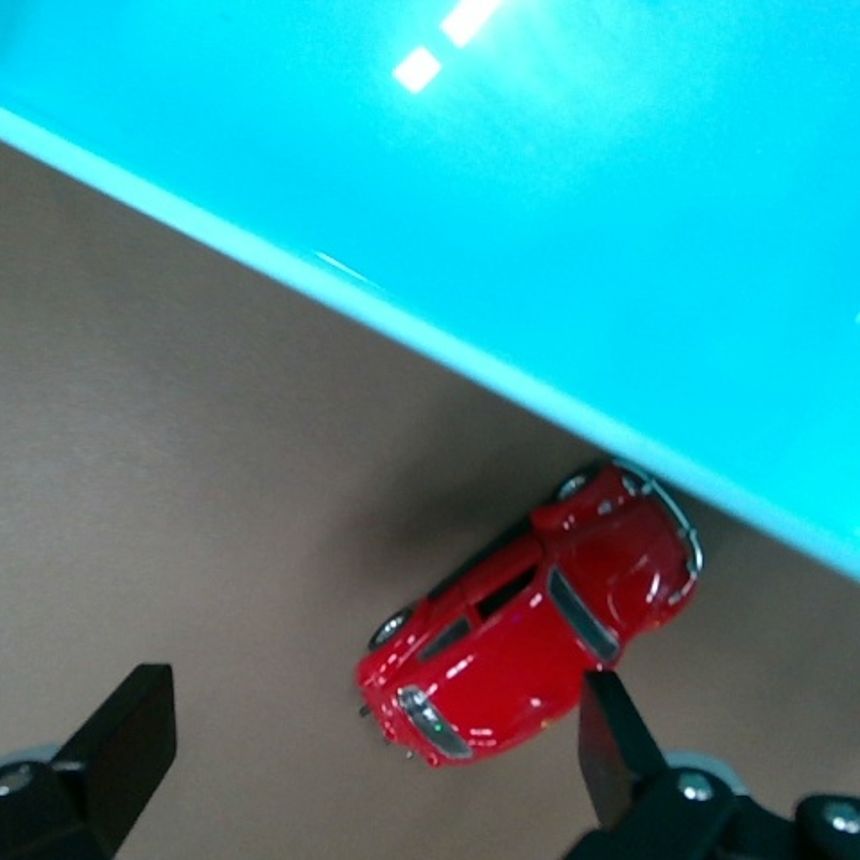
end effector tip to the toy at [470, 670] distance - 3.6 cm
